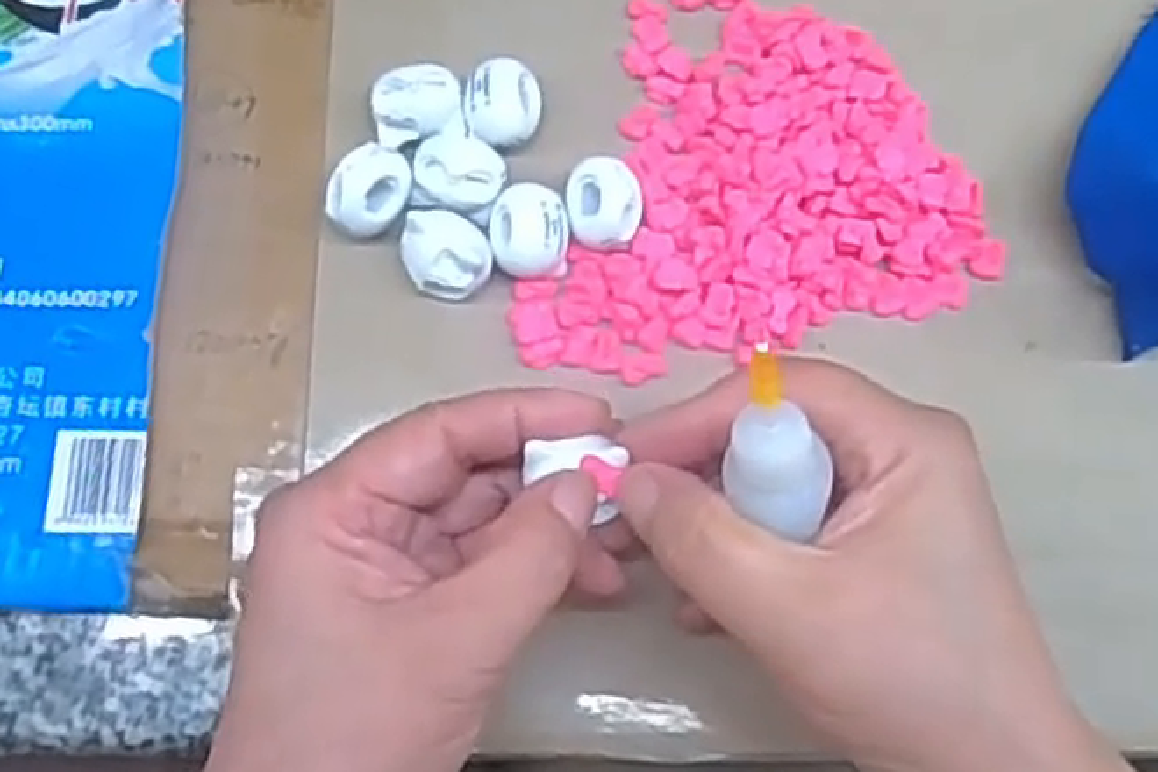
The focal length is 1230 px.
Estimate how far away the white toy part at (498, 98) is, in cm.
35.5
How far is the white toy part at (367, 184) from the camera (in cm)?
34.4
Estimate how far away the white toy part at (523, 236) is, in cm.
33.9
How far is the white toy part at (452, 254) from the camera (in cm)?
34.0
